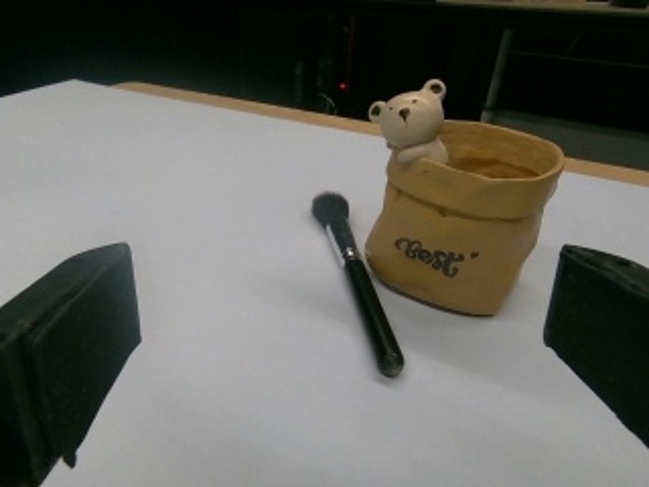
Query: Depth of the black makeup brush at (357, 281) from the viewer? (Unit: centimeters) Reply in plain English.
Result: Roughly 23.1 centimetres.
Query: distance from the black makeup brush at (357, 281) to the point at (558, 132)? (Unit: centimeters) Reply in plain English.
Result: ~159.6 centimetres
Query: depth from camera for the point at (183, 128)
(Unit: centimeters) Reply in plain English.
Result: Around 46.2 centimetres.
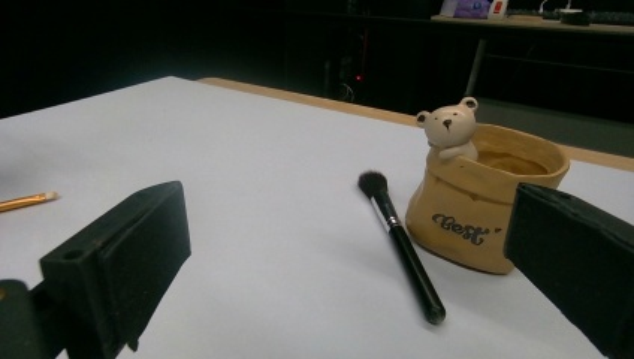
Query: Depth of the point at (114, 136) from the viewer? (Unit: centimeters) Reply in plain English.
Result: Roughly 40.3 centimetres.
Query: distance from the point at (145, 250) to the cup at (483, 199)? (Unit: centimeters) Reply in plain English.
Result: ~17.8 centimetres
Query: depth from camera for the cup at (483, 199)
(Unit: centimeters) Reply in plain English.
Result: Around 18.7 centimetres.
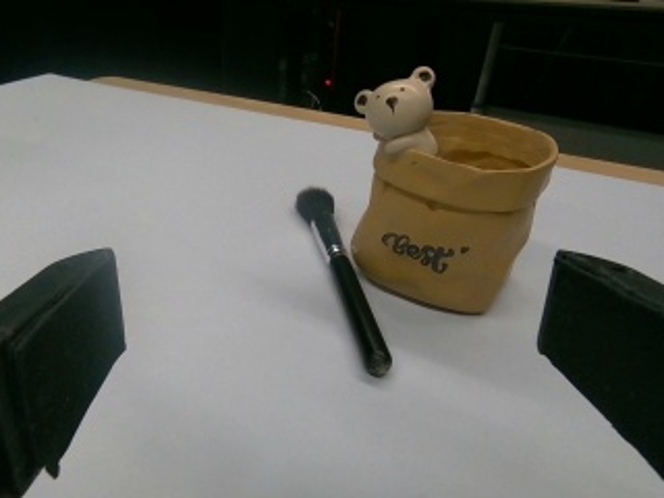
Query: Depth of the point at (229, 436) from the viewer? (Unit: centimeters) Reply in plain English.
Result: Roughly 16.3 centimetres.
Query: distance from the point at (621, 142) to the black makeup brush at (343, 274)? (Unit: centimeters) Reply in plain English.
Result: ~160.4 centimetres
Query: depth from camera for the black makeup brush at (343, 274)
(Unit: centimeters) Reply in plain English.
Result: Around 23.0 centimetres.
